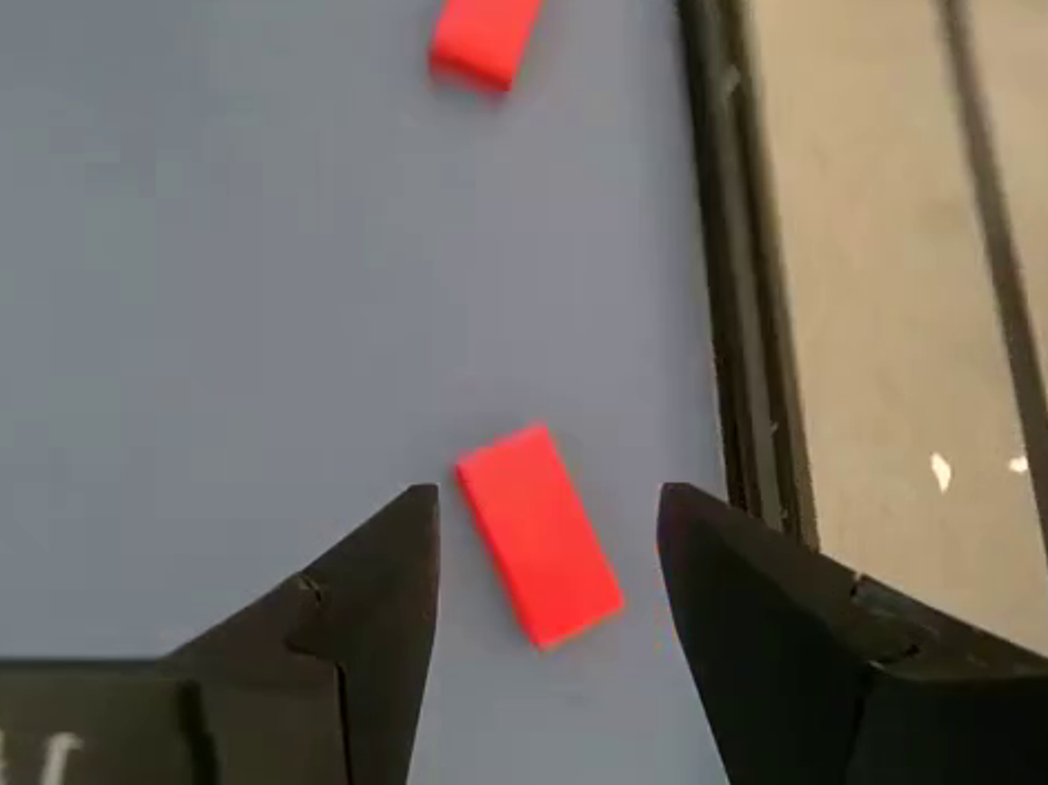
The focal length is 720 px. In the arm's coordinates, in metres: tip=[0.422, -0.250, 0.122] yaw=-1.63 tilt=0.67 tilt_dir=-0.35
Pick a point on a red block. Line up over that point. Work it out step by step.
Red block: at (524, 497)
Spot straight below the gripper: (431, 551)
Error right in the image: about 0.024 m
Error up in the image: about 0.014 m
Image right, in the arm's axes = (cos(yaw), sin(yaw)) = (cos(-1.63), sin(-1.63)) = (-0.059, -0.998)
Image up, in the arm's axes = (-sin(yaw), cos(yaw)) = (0.998, -0.059)
Move = error right * image right + error up * image up = 0.024 * (-0.059, -0.998) + 0.014 * (0.998, -0.059) = (0.013, -0.025) m
Goal = tip + move = (0.422, -0.250) + (0.013, -0.025) = (0.435, -0.275) m
Length of the move = sqrt(0.013^2 + (-0.025)^2) = 0.028 m
Lined up before moving (within 0.02 m)? 0.028 >= 0.02, so no
